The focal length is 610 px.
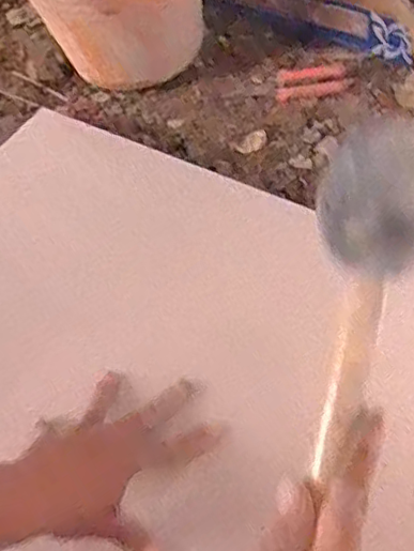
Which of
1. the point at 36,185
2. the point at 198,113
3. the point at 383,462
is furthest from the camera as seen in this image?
the point at 198,113

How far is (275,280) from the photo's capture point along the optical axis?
729 mm

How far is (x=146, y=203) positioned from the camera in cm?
73.6

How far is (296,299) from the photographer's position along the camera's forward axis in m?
0.720

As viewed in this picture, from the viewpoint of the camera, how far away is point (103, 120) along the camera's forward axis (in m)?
0.860

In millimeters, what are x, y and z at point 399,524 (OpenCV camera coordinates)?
(148, 191, 468)

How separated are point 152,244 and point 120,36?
0.280 meters

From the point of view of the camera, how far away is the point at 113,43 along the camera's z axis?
810mm

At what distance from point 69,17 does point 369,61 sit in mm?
411

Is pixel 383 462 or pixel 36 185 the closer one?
pixel 383 462

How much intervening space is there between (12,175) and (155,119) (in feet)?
0.699

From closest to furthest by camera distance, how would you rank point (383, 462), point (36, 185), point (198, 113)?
point (383, 462), point (36, 185), point (198, 113)

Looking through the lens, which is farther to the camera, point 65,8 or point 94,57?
point 94,57

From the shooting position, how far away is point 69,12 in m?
0.748

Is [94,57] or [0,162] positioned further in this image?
[94,57]

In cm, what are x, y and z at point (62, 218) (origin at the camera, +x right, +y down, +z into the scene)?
(-16.1, -6.6, 72.6)

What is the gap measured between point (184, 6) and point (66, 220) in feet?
1.043

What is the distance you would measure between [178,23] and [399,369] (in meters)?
0.545

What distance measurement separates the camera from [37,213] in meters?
0.725

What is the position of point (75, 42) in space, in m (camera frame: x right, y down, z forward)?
(-0.167, -0.300, 0.803)

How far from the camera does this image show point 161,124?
0.836 m

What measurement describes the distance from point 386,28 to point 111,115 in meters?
0.400

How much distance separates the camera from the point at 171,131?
2.676ft
